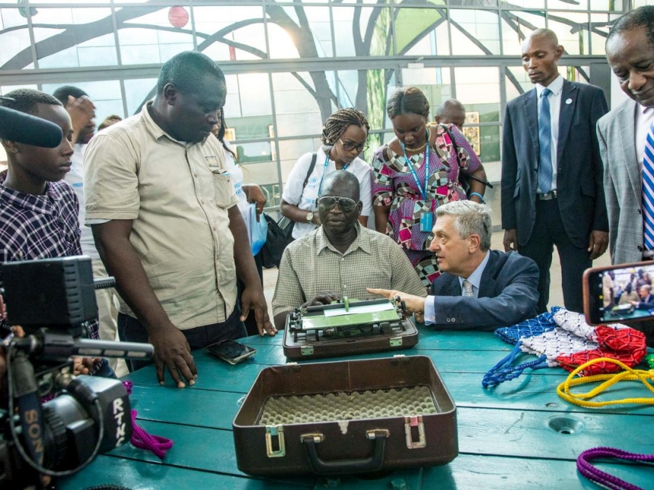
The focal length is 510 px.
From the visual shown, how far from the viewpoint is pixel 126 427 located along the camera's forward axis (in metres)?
0.87

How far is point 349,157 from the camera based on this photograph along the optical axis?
312cm

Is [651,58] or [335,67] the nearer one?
[651,58]

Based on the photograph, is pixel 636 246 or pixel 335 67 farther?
pixel 335 67

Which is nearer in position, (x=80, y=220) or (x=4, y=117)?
(x=4, y=117)

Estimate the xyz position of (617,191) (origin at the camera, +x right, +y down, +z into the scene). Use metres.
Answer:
(1.36, -0.25, 2.39)

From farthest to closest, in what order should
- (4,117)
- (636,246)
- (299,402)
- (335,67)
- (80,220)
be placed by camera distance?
1. (335,67)
2. (80,220)
3. (636,246)
4. (299,402)
5. (4,117)

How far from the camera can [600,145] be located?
2.50 m

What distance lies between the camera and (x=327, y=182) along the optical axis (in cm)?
261

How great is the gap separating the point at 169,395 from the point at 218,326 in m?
0.50

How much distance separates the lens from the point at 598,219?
2884mm

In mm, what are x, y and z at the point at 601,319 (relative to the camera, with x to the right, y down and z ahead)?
(625, 169, 1164)

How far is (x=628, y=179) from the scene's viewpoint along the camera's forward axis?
7.51ft

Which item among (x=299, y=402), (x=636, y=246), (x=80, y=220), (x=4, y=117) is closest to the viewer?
(x=4, y=117)

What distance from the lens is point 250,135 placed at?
6.31 metres

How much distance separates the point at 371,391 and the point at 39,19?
227 inches

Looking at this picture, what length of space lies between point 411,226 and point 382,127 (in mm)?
4149

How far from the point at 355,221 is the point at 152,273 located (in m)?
1.13

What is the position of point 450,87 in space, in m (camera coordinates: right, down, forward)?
(1.72, -2.19, 7.14)

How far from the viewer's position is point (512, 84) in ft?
24.7

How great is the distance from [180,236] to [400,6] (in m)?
6.08

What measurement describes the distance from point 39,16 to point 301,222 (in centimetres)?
420

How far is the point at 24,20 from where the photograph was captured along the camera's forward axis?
5329 mm
